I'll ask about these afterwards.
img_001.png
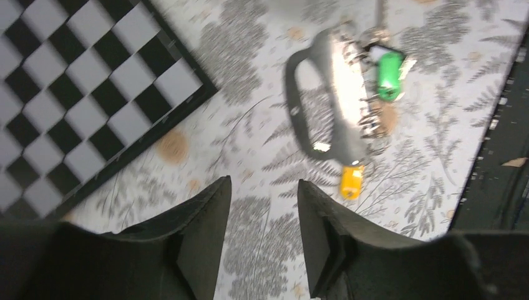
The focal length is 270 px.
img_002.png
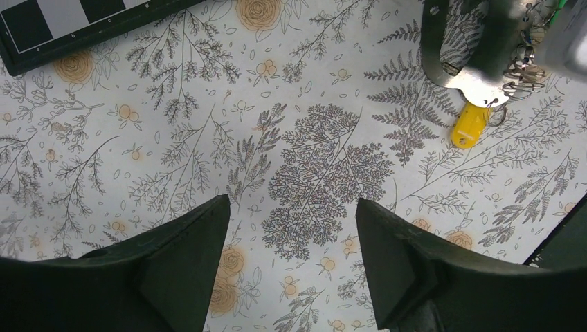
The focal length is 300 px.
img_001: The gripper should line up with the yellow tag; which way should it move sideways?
Right
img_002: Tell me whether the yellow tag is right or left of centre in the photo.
Right
